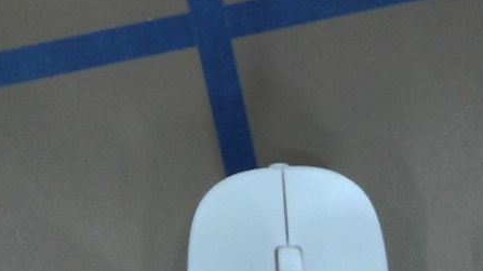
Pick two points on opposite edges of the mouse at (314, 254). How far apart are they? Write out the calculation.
Actual size: about 5.5 cm
Opposite edges: (188, 254), (386, 254)
Size in pixels = 386 - 188 = 198 px
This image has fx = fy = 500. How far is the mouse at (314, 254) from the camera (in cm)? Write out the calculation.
Distance = focal length * actual size / size in pixels = 500 * 5.5 / 198 = 13.9 cm
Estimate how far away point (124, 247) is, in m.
0.155
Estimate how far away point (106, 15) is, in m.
0.146
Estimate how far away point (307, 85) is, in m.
0.153
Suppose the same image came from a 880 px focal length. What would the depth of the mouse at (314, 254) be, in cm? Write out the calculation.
Distance = focal length * actual size / size in pixels = 880 * 5.5 / 198 = 24.4 cm
